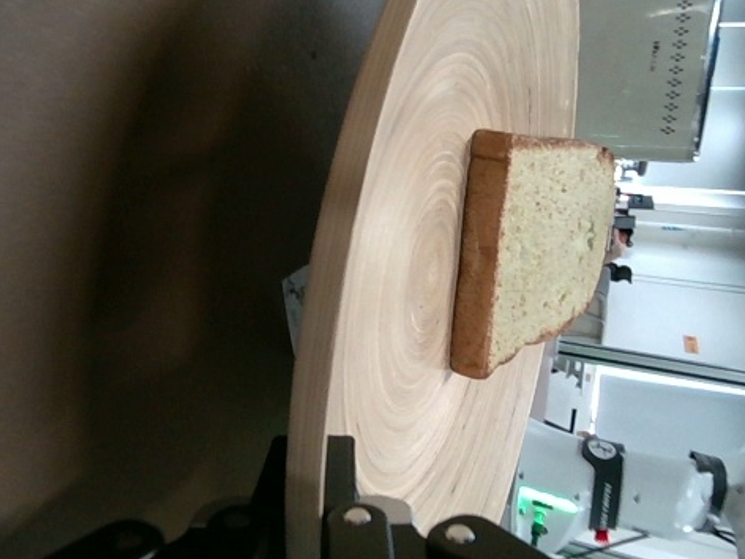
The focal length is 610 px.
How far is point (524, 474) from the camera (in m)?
0.853
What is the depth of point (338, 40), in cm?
22.8
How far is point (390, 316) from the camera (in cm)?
20.8
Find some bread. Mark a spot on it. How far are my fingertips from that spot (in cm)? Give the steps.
Where the fingertips would meet: pixel (313, 472), depth ≈ 16.4 cm
Bread: pixel (539, 202), depth ≈ 27.3 cm
Forward = object depth − fingertip depth = 27.3 − 16.4 = 10.9 cm
Right of the fingertips ≈ 9.4 cm
Down from the fingertips ≈ -7.9 cm
Distance = √(forward² + right² + down²) = √(10.9² + 9.4² + (-7.9)²) = 16.4 cm
